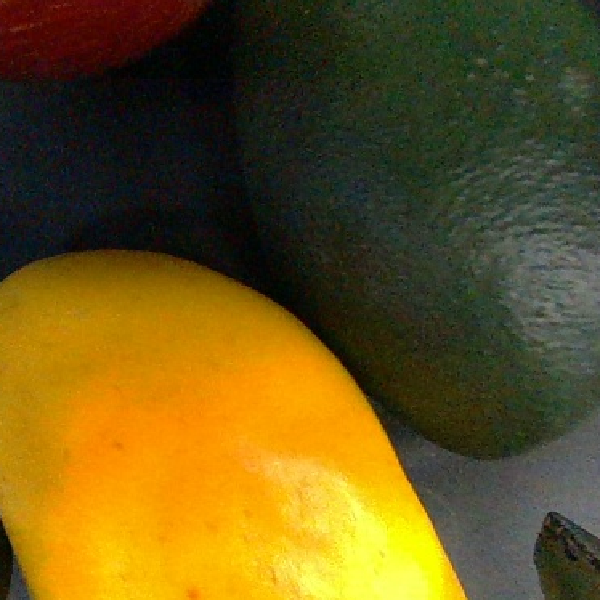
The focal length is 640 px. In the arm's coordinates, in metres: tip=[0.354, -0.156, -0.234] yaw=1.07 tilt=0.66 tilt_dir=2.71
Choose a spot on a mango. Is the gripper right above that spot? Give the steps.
Mango: pixel (223, 589)
Spot straight below the gripper: (257, 529)
Gap right in the picture: about -0.005 m
Gap up in the picture: about -0.005 m
Picture right, in the arm's axes = (cos(yaw), sin(yaw)) = (cos(1.07), sin(1.07)) = (0.480, 0.877)
Picture up, in the arm's axes = (-sin(yaw), cos(yaw)) = (-0.877, 0.480)
Move = gap right * picture right + gap up * picture up = -0.005 * (0.480, 0.877) + (-0.005) * (-0.877, 0.480) = (0.002, -0.007) m
Goal = tip + move = (0.354, -0.156) + (0.002, -0.007) = (0.356, -0.163) m
Length of the move = sqrt(0.002^2 + (-0.007)^2) = 0.007 m
Lined up (within 0.02 m)? 0.007 < 0.02, so yes
